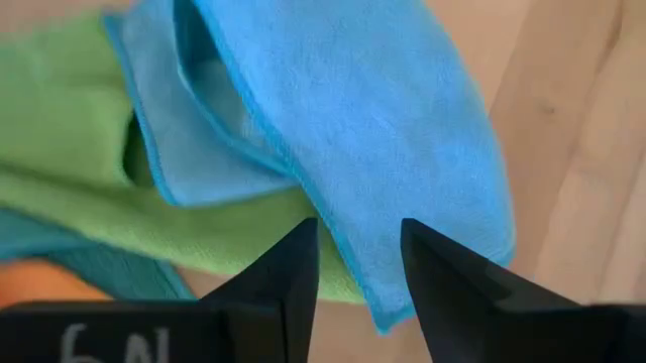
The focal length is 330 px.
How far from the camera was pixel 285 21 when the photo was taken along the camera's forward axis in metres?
0.156

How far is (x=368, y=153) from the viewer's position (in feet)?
0.516

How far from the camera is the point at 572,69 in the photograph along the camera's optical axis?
191 millimetres

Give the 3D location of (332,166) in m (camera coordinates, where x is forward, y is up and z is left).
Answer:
(0.156, 0.007, -0.006)

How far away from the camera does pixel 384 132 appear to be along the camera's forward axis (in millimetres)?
159

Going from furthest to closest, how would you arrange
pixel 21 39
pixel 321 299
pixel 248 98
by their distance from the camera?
pixel 21 39 > pixel 321 299 > pixel 248 98

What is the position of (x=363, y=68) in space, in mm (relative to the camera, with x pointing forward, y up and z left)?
(160, 55, -22)

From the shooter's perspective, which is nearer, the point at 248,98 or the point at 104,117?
the point at 248,98

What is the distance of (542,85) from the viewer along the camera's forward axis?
19.0 centimetres

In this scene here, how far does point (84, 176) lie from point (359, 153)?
149 millimetres

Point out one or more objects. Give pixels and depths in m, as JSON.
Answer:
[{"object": "hem", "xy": [348, 264], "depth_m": 0.154}]

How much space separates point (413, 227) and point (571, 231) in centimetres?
12.8

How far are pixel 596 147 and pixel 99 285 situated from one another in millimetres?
281

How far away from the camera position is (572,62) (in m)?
0.192

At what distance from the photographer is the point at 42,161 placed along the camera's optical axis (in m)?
0.182

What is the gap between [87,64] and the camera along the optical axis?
197 millimetres

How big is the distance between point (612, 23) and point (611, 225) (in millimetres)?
123

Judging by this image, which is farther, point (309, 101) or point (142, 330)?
point (309, 101)
